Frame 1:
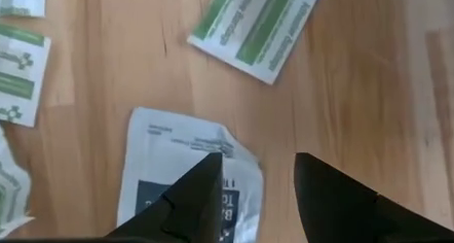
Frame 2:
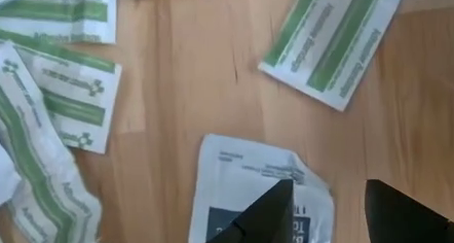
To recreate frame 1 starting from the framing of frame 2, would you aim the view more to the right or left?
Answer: right
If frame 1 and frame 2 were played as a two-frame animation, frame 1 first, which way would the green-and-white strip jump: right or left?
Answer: right
